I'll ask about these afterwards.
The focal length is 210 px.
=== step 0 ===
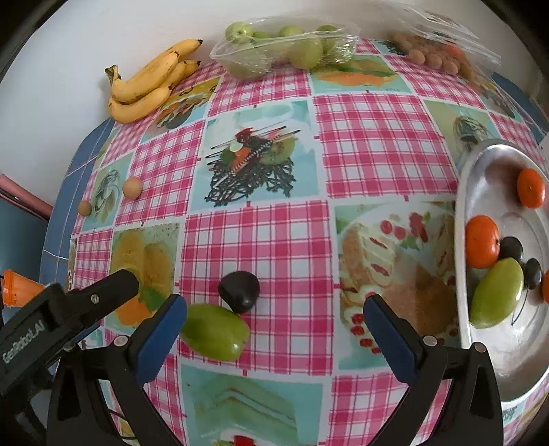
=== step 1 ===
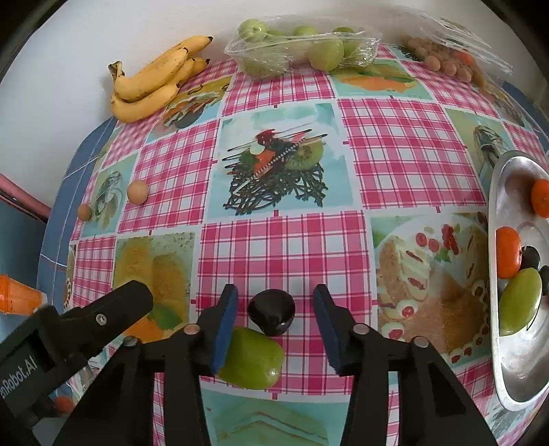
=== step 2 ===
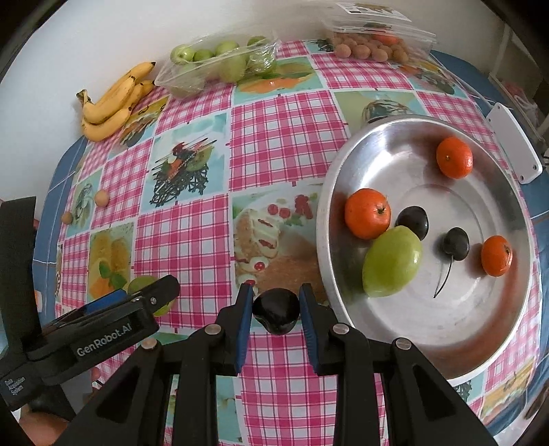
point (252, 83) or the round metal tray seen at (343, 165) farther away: point (252, 83)
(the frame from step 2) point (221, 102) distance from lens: 9.2 inches
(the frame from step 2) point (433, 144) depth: 5.9 inches
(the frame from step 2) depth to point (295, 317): 4.5 inches
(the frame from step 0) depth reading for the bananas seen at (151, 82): 9.0 inches
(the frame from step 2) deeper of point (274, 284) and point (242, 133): point (242, 133)
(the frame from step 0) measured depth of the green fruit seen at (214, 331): 4.4 inches
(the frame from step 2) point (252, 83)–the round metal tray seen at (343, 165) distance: 7.8 inches
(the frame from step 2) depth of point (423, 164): 6.3 inches
